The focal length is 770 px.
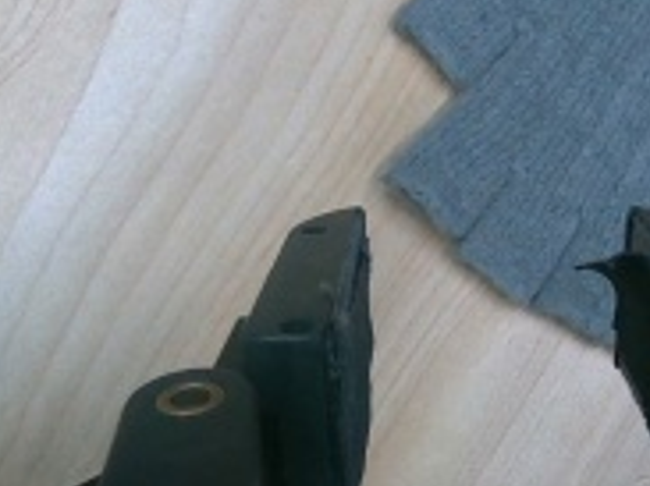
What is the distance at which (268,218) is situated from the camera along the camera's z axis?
19.6 centimetres

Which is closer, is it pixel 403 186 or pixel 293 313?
pixel 293 313

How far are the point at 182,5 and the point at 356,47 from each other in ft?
0.148

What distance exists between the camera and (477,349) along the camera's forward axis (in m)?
0.190

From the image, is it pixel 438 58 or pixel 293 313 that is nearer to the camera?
pixel 293 313

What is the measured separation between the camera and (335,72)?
20.4 cm

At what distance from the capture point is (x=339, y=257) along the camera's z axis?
0.327ft

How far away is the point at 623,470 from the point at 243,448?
146 mm

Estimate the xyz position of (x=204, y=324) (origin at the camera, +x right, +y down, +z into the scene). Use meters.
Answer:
(-0.028, 0.020, 0.190)

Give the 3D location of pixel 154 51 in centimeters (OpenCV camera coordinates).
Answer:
(-4.1, -4.8, 20.5)

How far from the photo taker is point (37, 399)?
0.611ft

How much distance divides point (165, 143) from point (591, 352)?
11.9 cm

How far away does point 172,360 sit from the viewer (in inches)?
7.42

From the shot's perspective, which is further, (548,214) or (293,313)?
(548,214)

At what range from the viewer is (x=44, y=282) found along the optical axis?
7.56 inches

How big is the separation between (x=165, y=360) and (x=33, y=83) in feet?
0.246

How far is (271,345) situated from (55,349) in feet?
0.400

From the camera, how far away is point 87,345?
0.189 metres

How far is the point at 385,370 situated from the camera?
0.188 meters

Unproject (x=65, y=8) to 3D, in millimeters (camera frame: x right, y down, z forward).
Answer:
(-63, -58, 206)
